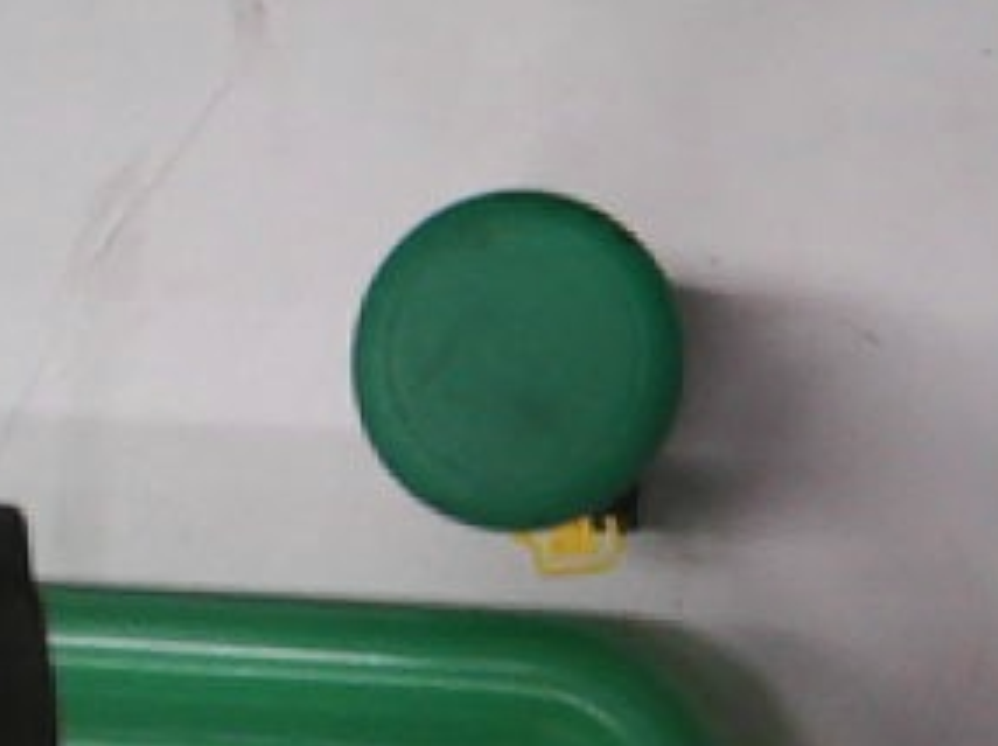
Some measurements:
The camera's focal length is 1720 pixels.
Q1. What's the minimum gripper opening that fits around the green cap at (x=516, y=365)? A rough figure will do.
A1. 4 cm

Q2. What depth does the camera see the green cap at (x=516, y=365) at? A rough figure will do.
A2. 19 cm

